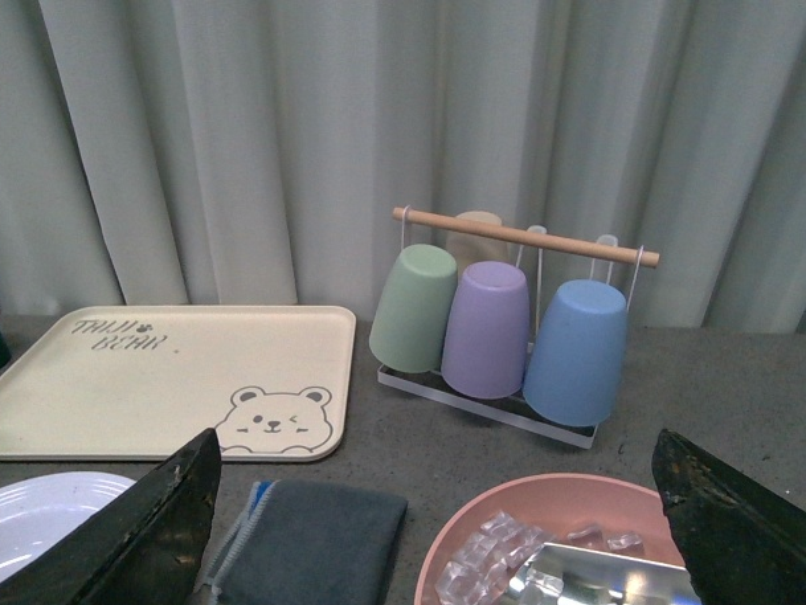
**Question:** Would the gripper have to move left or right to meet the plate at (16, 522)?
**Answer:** left

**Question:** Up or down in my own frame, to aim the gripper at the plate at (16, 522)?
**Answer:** down

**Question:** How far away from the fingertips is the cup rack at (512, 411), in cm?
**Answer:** 42.7

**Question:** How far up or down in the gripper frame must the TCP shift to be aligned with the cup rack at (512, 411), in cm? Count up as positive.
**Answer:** -25.6

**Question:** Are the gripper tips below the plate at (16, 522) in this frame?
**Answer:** no

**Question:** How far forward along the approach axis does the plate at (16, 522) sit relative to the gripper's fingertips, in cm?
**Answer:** 19.2

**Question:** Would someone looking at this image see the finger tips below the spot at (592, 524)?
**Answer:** no

